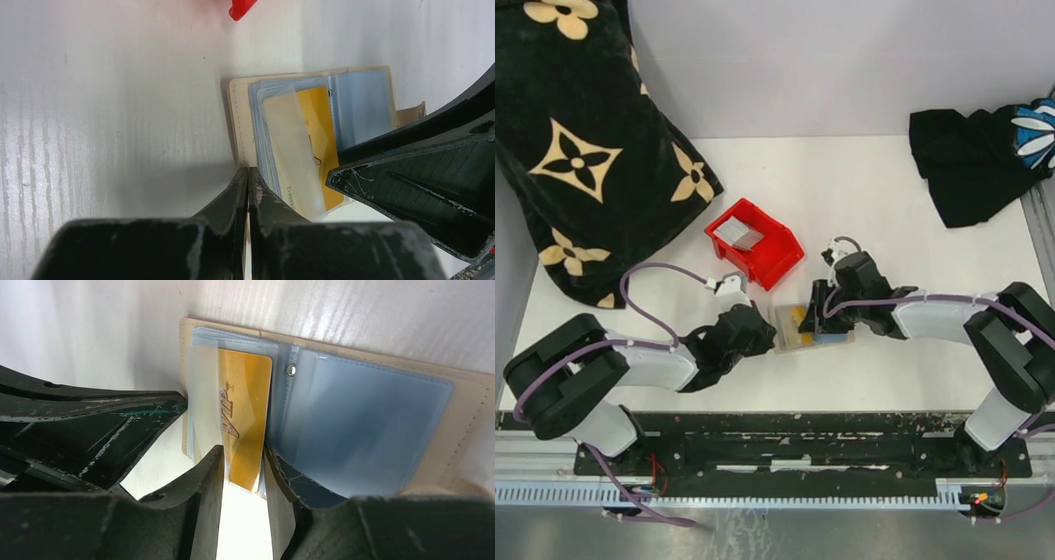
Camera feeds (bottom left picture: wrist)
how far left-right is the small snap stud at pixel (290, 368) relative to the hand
2.4 cm right

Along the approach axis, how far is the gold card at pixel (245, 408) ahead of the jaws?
1.6 cm

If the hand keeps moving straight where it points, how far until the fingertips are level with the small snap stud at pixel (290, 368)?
1.9 cm

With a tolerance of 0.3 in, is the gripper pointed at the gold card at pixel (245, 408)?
No

